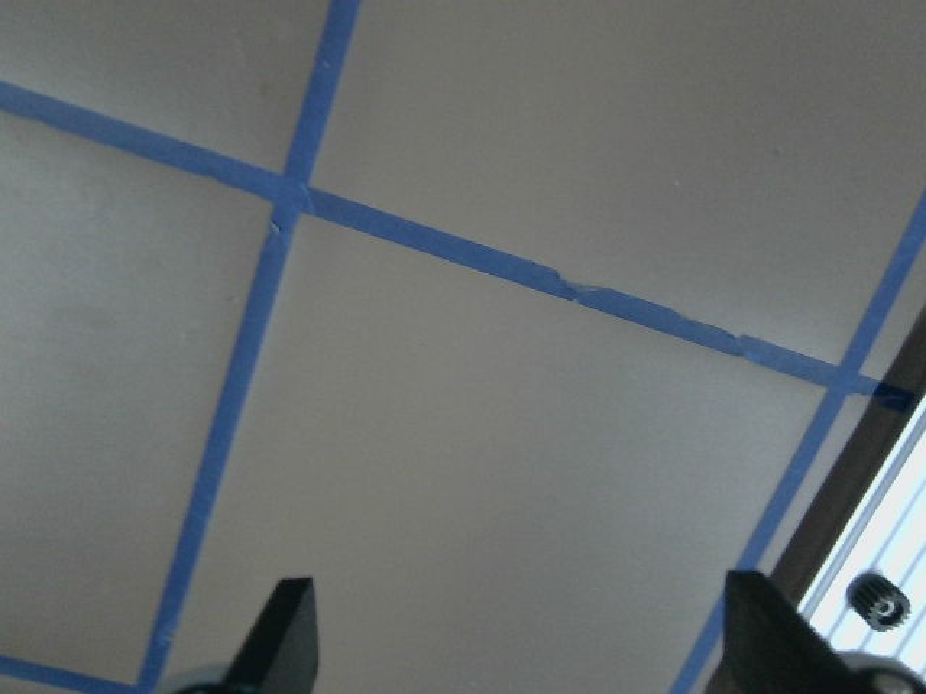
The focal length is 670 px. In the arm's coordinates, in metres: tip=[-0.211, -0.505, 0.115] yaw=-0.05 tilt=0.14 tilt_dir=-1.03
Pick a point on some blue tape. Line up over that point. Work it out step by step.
Blue tape: pixel (786, 483)
Where the gripper would land: (473, 424)
Error right in the picture ≈ 0.140 m
Error up in the picture ≈ -0.036 m
Picture right, in the arm's axes = (cos(yaw), sin(yaw)) = (cos(-0.05), sin(-0.05)) = (0.999, -0.050)
Picture up, in the arm's axes = (-sin(yaw), cos(yaw)) = (0.050, 0.999)
Move = error right · picture right + error up · picture up = 0.140 · (0.999, -0.050) + (-0.036) · (0.050, 0.999) = (0.138, -0.043) m
New position = tip + move = (-0.211, -0.505) + (0.138, -0.043) = (-0.073, -0.548) m
Length of the move = √(0.138² + (-0.043)²) = 0.145 m
Lined up to begin with (within 0.02 m)? 0.145 ≥ 0.02, so no
